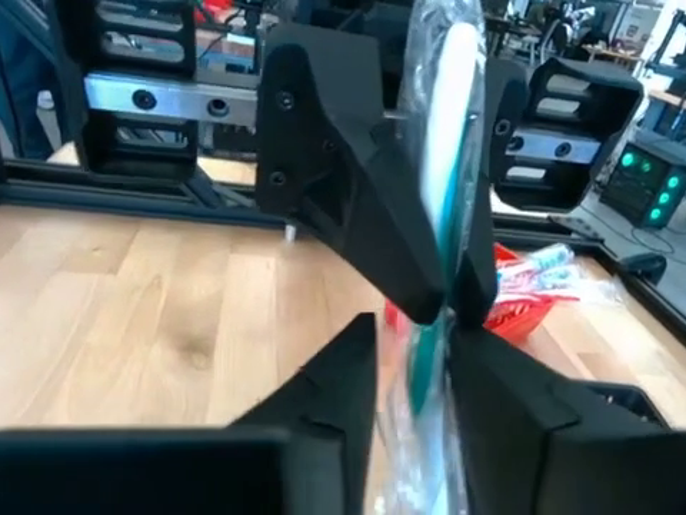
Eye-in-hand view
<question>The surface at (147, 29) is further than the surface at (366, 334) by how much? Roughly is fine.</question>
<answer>approx. 41 mm</answer>
